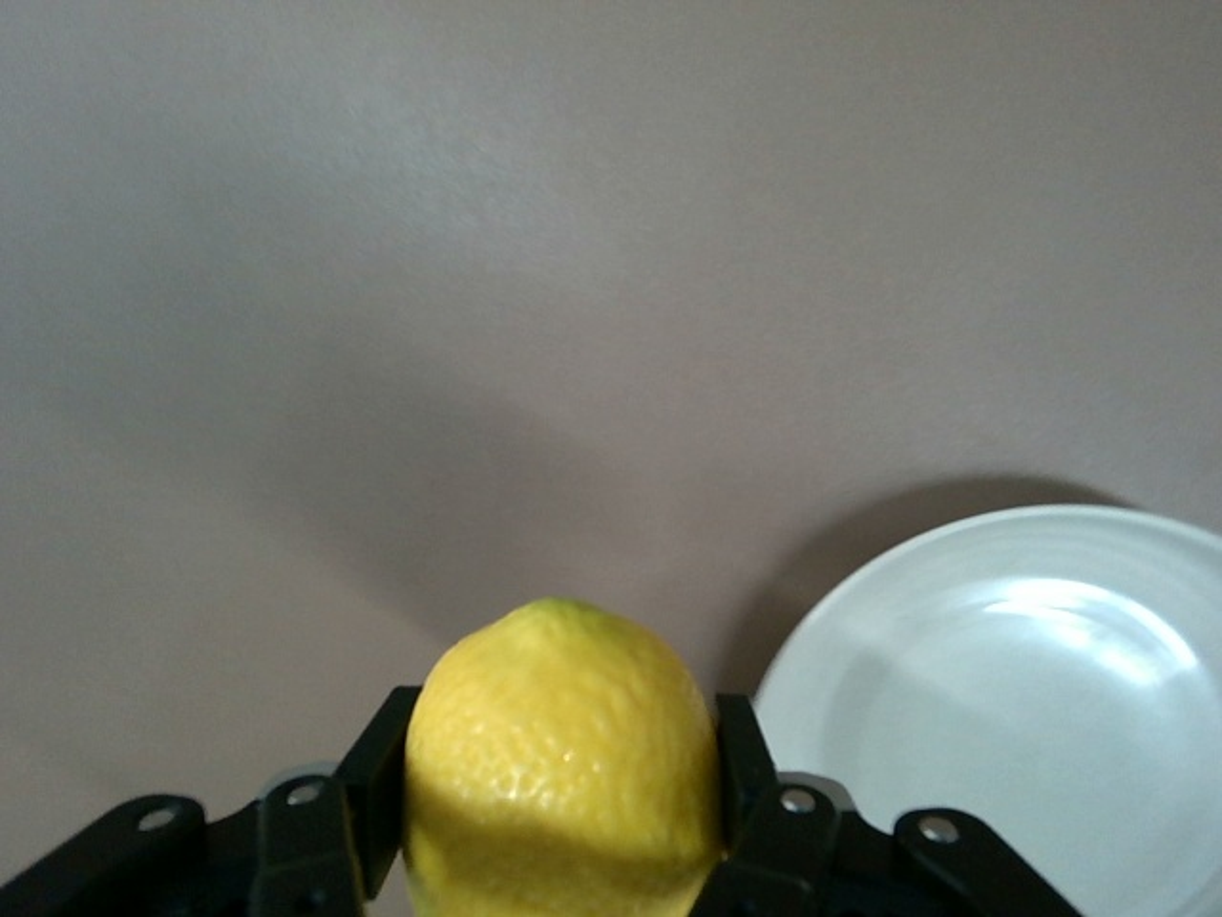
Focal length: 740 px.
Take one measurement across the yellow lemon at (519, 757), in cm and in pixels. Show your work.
Actual span ≈ 5.6 cm
Opposite edges: (405, 757), (716, 757)
Apparent span = 716 - 405 = 311 px
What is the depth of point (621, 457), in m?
0.271
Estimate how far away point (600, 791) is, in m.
0.119
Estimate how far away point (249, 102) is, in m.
0.271
